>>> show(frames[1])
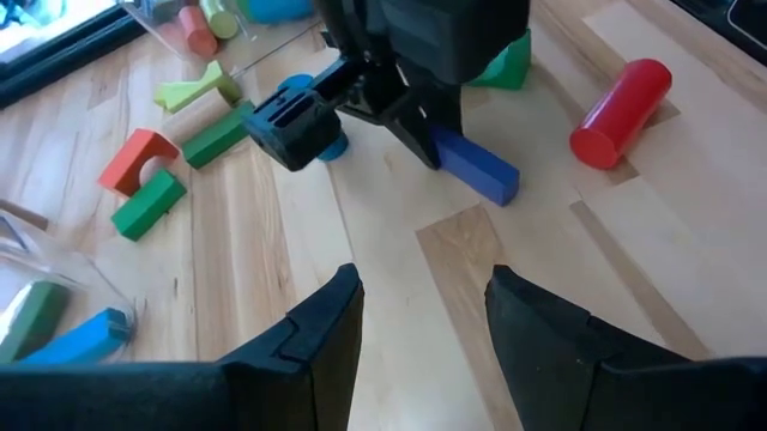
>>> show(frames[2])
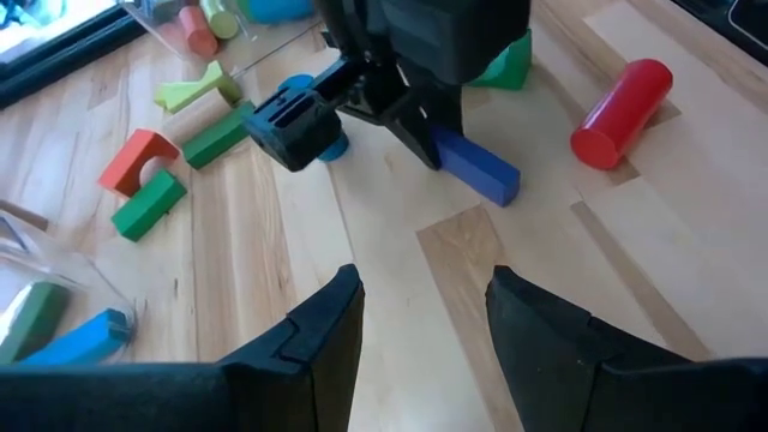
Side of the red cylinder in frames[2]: right.
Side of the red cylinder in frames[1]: right.
